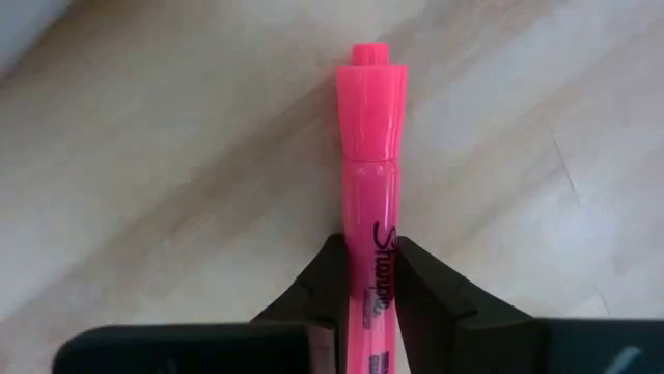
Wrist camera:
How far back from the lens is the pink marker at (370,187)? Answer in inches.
3.4 inches.
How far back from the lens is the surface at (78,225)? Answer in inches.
3.6 inches.
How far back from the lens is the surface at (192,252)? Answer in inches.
3.9 inches.
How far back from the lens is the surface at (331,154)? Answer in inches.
3.8 inches.
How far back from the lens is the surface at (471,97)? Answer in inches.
3.9 inches.
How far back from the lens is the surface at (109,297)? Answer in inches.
3.9 inches.
